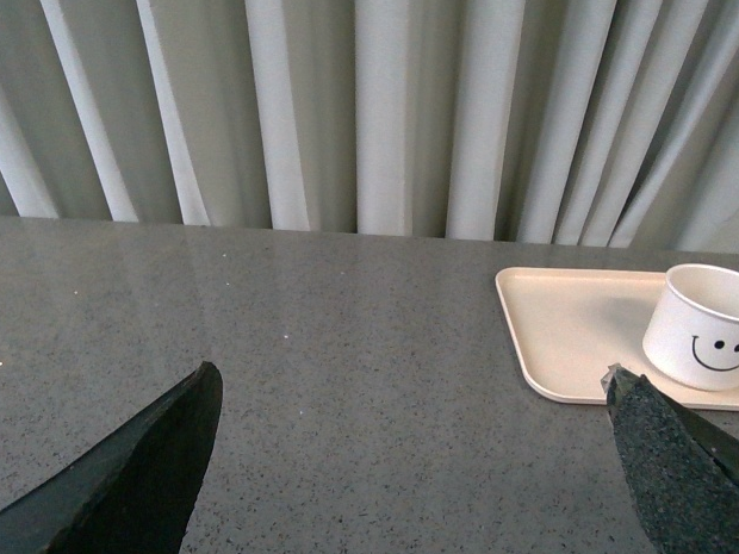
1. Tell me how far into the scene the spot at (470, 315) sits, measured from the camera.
529 millimetres
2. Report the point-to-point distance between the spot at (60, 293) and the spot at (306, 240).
313 millimetres
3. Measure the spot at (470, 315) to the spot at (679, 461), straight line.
455 millimetres
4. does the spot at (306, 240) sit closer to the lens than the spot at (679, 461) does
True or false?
false
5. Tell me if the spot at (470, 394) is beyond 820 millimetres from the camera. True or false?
false
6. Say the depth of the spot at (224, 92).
636 millimetres
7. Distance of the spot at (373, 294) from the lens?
564 millimetres
